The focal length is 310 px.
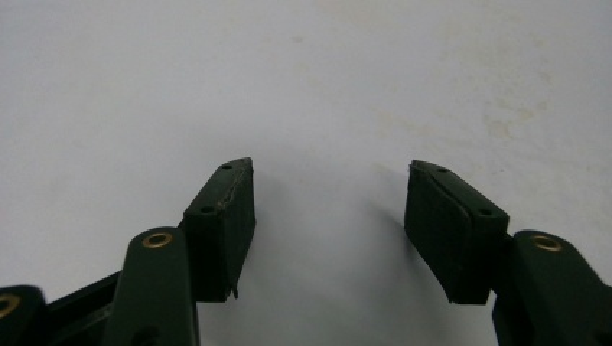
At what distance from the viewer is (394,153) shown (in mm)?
133

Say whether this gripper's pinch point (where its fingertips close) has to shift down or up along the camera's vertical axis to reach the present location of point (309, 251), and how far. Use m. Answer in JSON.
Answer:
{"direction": "down", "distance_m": 0.019}

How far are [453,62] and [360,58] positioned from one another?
4.9cm

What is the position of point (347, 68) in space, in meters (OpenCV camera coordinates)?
(0.021, -0.052, 0.153)

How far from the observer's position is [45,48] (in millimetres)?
148

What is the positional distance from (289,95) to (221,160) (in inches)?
1.73

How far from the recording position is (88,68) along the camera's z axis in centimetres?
14.4

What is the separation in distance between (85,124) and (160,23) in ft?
0.221

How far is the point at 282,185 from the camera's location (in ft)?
0.403

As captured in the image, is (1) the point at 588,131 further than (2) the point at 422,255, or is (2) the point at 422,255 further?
(1) the point at 588,131

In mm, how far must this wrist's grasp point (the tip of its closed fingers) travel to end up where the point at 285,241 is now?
23

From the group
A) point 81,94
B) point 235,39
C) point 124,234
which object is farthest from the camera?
point 235,39

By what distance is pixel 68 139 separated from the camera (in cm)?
12.6

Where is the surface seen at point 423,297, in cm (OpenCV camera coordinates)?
(4.1, 4.2, 10.7)

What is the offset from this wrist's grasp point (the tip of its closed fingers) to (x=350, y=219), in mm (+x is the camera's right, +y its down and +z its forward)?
(8, 9, 6)

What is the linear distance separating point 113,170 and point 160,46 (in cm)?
7.0

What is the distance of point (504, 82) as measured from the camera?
0.155m

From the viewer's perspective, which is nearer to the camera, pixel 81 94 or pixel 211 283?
pixel 211 283

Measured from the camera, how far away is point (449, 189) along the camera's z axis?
3.16 inches

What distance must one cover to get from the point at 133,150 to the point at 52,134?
0.034 metres

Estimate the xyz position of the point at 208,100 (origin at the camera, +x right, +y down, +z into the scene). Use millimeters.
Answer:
(-43, -33, 139)

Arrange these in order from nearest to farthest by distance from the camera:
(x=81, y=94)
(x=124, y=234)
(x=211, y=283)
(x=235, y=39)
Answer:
(x=211, y=283) < (x=124, y=234) < (x=81, y=94) < (x=235, y=39)

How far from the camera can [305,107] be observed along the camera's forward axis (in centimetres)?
14.1

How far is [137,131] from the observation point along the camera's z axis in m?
0.129

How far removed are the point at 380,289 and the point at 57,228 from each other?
0.376 feet

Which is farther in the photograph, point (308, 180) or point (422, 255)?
point (308, 180)

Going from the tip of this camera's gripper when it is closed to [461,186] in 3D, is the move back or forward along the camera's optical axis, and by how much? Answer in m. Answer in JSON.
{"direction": "back", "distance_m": 0.030}
